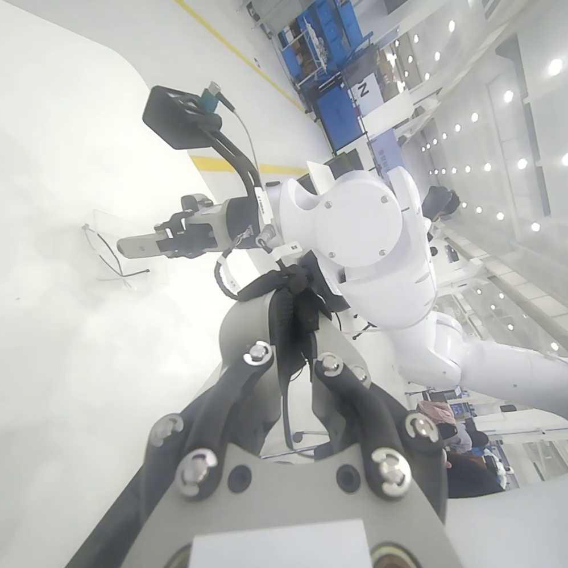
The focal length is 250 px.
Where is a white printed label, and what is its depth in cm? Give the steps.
Location: (320, 562)
Edges: (190, 560), (370, 560)
Apparent size = 370 - 190 = 180 px
Physical size ≈ 3.4 cm
Distance from the camera = focal length × physical size / apparent size = 250 × 3.4 / 180 = 4.7 cm
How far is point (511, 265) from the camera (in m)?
5.773
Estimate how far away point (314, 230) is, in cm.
23.1
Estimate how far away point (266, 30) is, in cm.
432.7
